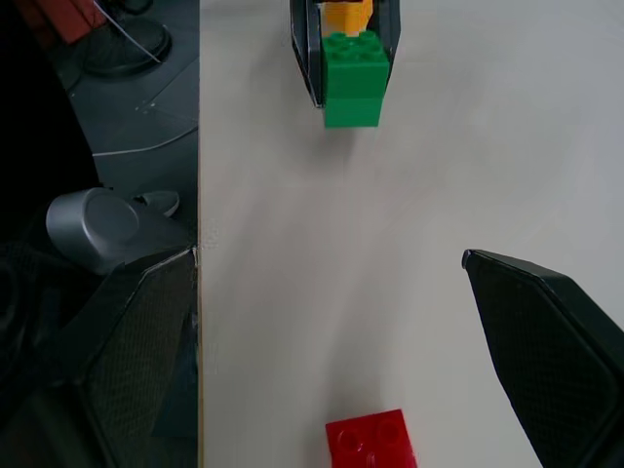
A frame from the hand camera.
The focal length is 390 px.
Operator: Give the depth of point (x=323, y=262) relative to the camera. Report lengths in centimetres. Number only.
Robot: 21.4
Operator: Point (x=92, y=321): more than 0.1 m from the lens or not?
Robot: no
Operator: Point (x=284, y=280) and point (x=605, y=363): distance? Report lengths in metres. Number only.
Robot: 0.162
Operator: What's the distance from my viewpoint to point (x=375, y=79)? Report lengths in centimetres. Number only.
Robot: 18.6
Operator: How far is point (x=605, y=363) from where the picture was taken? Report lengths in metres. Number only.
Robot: 0.056
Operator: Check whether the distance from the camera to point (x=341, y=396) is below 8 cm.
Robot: no
